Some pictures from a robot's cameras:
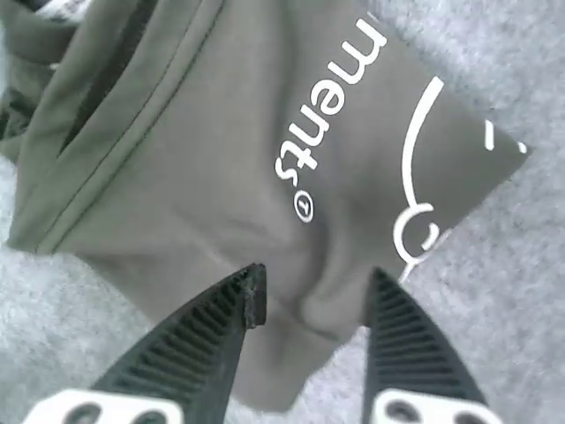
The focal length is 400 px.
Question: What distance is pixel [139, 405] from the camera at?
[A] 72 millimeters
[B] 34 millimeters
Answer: A

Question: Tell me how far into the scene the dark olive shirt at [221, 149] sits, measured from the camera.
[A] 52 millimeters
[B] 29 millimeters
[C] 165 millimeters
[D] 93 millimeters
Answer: C

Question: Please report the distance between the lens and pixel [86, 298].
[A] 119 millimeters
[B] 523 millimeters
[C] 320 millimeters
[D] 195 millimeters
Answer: D

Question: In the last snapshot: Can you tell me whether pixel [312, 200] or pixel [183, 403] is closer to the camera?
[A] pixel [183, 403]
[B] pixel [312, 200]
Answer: A

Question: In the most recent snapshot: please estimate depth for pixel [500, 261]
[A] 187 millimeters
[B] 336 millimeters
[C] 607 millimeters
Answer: A

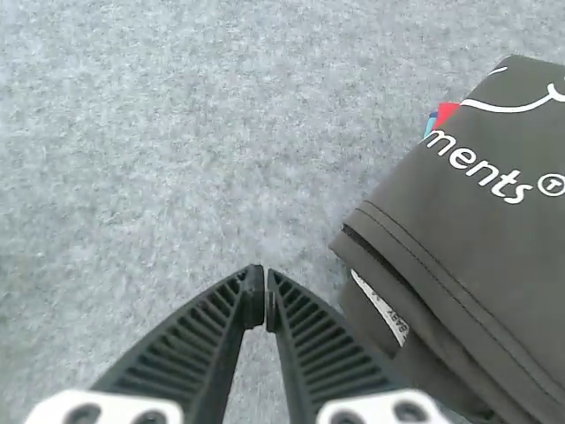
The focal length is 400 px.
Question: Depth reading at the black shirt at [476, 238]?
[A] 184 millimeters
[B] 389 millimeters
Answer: A

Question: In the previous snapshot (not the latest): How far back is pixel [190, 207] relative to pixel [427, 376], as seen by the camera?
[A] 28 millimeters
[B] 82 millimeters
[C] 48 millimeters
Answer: B

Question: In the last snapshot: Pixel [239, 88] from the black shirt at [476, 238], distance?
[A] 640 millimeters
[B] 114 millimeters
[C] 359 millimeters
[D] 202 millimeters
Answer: D

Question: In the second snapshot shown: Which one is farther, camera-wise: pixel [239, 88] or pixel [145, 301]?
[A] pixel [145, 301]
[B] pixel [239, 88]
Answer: B

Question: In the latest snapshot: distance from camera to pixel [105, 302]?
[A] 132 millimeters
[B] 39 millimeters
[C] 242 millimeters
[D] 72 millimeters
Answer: C

